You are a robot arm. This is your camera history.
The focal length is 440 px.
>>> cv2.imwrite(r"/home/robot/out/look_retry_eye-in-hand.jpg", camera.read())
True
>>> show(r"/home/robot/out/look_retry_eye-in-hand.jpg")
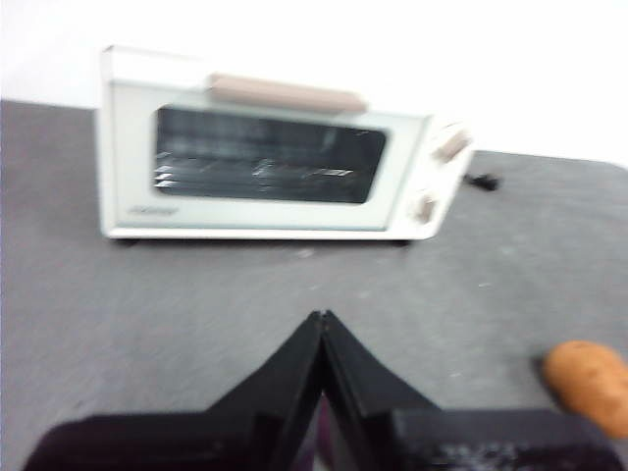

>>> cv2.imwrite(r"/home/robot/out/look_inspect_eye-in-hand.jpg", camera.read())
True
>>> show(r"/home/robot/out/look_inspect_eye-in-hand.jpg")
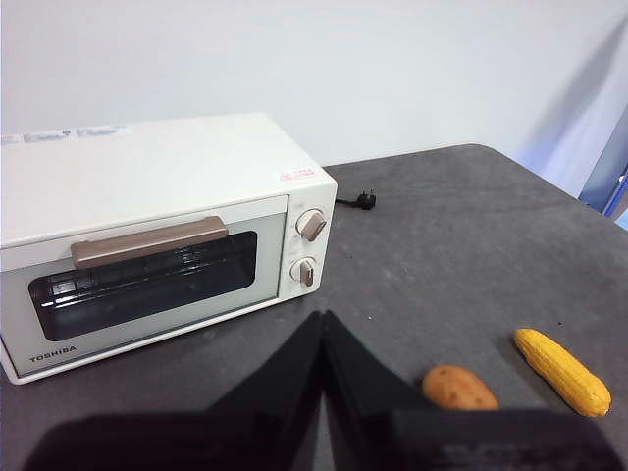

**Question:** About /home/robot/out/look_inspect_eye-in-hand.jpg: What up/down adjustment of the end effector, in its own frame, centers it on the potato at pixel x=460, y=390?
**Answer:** down: 255 millimetres

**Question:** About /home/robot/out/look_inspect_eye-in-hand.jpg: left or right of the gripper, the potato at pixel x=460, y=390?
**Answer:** right

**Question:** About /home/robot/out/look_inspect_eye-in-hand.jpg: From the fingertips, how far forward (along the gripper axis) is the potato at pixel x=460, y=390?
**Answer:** 291 millimetres

